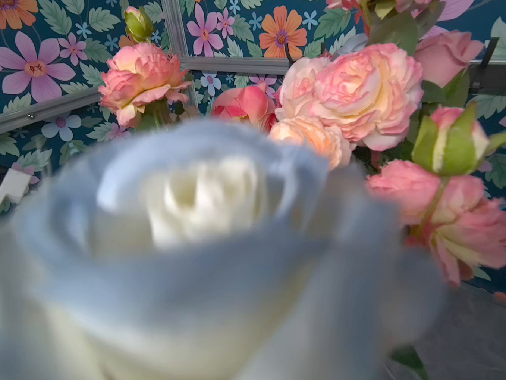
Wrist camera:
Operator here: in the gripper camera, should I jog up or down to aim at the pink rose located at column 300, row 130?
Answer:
up
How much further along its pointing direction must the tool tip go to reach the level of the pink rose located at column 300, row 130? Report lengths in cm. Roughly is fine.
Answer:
12cm
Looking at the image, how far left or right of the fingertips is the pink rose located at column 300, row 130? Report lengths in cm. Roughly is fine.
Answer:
right by 6cm
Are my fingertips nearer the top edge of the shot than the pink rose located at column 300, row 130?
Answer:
no
